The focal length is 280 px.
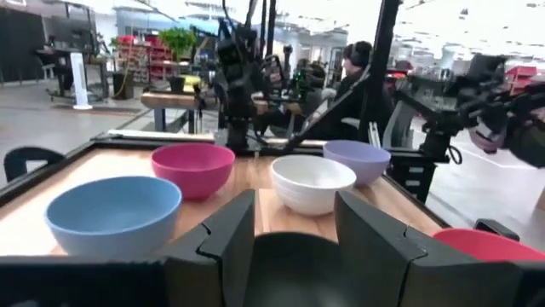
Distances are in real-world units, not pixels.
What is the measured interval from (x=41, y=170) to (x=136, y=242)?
1.292ft

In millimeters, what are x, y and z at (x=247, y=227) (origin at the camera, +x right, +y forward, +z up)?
(-8, 83, -21)

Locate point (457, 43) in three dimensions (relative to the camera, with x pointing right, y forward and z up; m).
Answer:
(2.596, 3.865, 1.586)

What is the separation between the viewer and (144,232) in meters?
0.29

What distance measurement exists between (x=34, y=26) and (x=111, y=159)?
220.67 inches

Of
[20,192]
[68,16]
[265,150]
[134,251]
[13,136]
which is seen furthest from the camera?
[68,16]

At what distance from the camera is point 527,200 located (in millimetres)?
2817

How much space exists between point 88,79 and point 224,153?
546.4cm

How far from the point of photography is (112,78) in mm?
4784

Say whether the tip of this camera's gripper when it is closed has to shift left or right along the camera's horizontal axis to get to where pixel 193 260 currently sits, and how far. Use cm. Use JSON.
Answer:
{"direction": "left", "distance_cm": 2.7}

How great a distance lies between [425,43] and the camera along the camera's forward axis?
156.40 inches

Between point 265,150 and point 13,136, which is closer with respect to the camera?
point 265,150

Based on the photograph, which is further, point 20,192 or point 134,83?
point 134,83

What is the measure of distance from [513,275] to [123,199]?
1.454 feet

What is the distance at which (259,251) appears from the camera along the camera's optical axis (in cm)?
28.6

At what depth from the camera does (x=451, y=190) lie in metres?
2.90

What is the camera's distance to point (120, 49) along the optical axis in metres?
4.57

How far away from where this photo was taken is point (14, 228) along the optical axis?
381 millimetres

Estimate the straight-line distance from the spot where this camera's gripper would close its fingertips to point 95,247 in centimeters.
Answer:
26.2

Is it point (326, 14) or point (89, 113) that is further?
point (89, 113)

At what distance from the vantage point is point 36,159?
1.810 feet

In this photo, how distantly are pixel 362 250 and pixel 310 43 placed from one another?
15.283 feet

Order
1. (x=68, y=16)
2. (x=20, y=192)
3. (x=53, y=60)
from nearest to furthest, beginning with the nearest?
(x=20, y=192) < (x=68, y=16) < (x=53, y=60)

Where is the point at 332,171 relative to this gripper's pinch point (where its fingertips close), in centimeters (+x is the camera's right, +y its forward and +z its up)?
(10.5, 43.7, -1.2)

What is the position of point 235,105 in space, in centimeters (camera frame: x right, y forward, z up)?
(-10.1, 71.7, 13.1)

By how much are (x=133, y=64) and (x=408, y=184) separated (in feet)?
16.35

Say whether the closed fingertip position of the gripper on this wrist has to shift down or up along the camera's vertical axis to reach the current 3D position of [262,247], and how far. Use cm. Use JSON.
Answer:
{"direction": "down", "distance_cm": 7.7}
